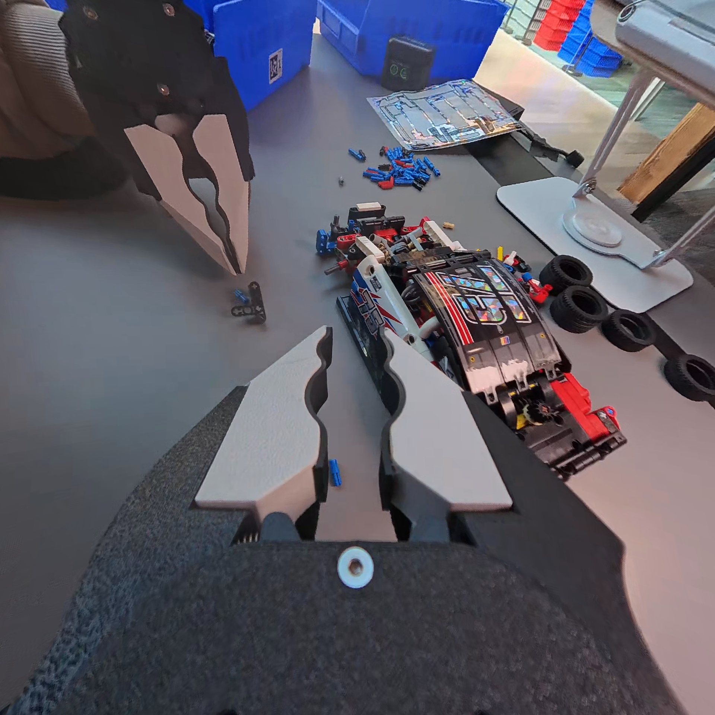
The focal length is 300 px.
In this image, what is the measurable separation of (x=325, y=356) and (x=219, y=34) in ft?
1.23

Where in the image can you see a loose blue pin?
(334, 472)

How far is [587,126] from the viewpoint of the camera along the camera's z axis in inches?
102.32

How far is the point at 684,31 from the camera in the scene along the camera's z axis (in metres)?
0.24

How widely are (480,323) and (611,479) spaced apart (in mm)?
160

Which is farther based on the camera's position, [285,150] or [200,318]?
[285,150]

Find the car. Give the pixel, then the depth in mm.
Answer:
(476, 321), 180 mm

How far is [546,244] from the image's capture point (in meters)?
0.35

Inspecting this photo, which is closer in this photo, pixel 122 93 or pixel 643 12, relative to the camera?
pixel 122 93

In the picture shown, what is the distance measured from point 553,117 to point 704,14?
10.586 ft

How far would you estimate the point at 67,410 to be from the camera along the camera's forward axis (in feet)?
0.59

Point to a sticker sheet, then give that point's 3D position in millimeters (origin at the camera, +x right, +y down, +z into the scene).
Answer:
(445,112), at (134, -374, 457)

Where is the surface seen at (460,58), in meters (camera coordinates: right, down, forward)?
(0.192, -0.561, 0.563)

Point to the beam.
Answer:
(258, 308)

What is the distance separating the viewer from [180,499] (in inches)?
2.49

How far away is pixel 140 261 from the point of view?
245mm

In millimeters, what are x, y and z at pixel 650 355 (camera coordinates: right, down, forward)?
(284, -2, 290)

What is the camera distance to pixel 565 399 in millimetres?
188

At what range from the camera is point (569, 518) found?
6.0 cm

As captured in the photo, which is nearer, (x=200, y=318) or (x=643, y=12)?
(x=200, y=318)

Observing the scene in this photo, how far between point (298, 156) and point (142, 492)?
0.40 meters
